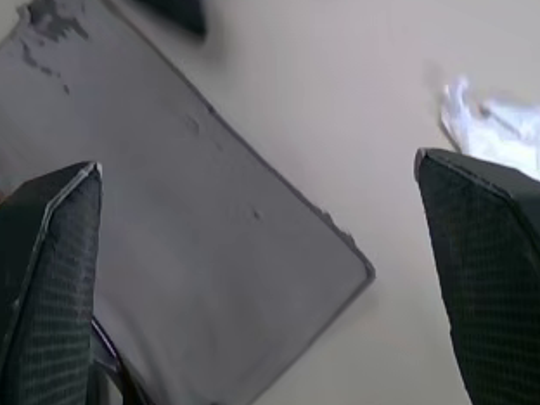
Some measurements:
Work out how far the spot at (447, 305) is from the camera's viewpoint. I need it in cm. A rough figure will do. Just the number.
10
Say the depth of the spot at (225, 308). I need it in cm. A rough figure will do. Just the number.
22
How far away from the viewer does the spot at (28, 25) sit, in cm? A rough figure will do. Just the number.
25
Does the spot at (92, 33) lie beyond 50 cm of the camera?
No
